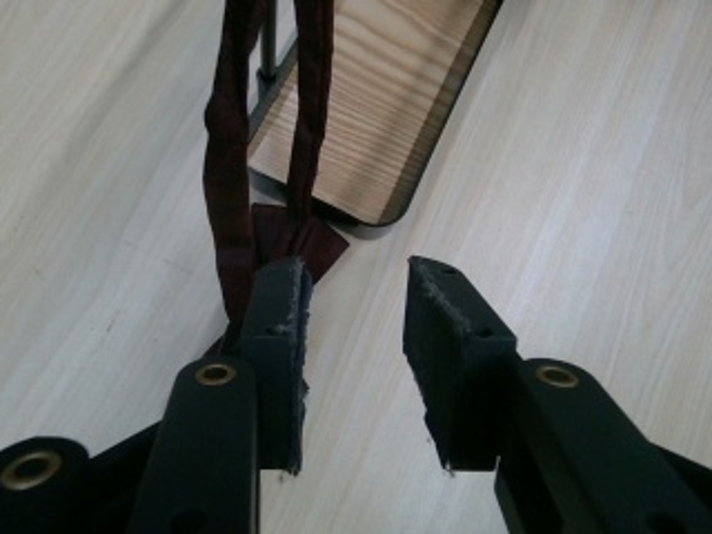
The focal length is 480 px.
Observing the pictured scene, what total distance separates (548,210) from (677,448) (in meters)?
0.15

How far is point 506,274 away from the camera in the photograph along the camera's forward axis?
0.29m

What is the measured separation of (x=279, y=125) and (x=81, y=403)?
0.618ft

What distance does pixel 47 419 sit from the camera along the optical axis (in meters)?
0.24

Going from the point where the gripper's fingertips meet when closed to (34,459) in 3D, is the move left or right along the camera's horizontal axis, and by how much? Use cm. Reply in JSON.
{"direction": "left", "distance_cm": 3.9}

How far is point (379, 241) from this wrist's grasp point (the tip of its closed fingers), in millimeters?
172

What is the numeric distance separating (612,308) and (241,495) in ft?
0.96

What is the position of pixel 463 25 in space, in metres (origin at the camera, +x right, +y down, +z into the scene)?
(0.067, -0.153, 0.310)

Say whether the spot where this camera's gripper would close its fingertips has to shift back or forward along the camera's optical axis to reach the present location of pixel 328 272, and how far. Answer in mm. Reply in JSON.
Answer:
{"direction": "forward", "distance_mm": 162}

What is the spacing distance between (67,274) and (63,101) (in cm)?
10.8

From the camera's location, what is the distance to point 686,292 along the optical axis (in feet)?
0.99

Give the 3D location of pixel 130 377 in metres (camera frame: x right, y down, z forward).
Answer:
(-0.122, 0.059, 0.248)

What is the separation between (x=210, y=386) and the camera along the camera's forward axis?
0.07 meters

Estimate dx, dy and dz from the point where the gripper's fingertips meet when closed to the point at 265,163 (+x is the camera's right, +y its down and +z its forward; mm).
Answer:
(-52, -66, 158)

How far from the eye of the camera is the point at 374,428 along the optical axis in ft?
0.86

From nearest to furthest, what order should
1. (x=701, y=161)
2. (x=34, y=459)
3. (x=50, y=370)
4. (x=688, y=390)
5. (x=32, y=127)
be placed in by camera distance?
(x=34, y=459), (x=50, y=370), (x=32, y=127), (x=688, y=390), (x=701, y=161)

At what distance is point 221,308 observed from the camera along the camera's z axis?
0.861 feet

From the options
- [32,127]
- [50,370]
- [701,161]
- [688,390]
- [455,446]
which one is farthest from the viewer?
[701,161]

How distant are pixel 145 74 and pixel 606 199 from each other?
0.29 m

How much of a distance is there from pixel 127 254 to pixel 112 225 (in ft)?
0.07

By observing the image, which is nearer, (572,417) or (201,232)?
(572,417)

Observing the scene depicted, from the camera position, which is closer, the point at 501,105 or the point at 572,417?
the point at 572,417

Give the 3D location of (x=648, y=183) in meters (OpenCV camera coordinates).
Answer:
(0.180, -0.052, 0.314)

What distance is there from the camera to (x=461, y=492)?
0.26m

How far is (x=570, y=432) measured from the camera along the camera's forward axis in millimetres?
61

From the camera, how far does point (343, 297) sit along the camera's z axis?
27.3cm

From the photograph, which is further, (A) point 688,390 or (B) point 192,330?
(A) point 688,390
